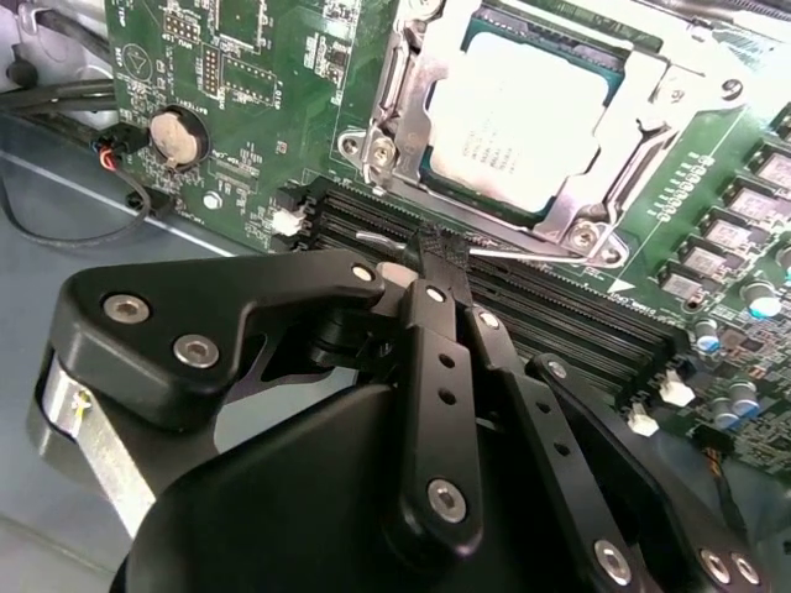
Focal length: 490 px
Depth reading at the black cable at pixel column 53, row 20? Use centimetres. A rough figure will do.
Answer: 19 cm.
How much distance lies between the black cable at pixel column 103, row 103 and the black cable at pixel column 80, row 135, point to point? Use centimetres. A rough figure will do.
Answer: 3 cm.
